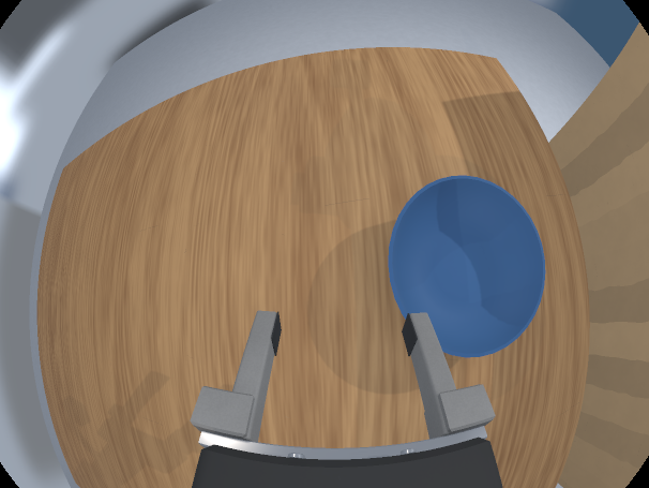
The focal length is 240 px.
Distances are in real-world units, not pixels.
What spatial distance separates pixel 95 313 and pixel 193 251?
23.6 cm

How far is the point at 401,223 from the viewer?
176 millimetres

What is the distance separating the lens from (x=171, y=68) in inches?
67.28

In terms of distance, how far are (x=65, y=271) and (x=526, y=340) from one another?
73.1 centimetres

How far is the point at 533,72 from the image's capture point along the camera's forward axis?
3.547 feet

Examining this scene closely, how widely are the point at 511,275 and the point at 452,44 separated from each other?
205.7 centimetres

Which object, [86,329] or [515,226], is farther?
[86,329]

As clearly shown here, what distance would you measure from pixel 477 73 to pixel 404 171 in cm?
23.4

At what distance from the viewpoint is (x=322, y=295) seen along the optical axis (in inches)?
8.09

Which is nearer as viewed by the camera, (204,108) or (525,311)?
(525,311)

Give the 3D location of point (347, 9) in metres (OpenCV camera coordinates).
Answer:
(0.225, -2.226, 1.516)

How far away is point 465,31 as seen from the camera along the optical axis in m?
1.266

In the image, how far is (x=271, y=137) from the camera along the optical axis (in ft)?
0.841

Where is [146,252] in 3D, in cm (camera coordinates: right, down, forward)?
(-22.7, 1.1, 24.9)

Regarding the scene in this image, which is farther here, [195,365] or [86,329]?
[86,329]

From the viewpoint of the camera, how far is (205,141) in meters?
0.275

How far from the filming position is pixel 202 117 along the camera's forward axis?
11.42 inches
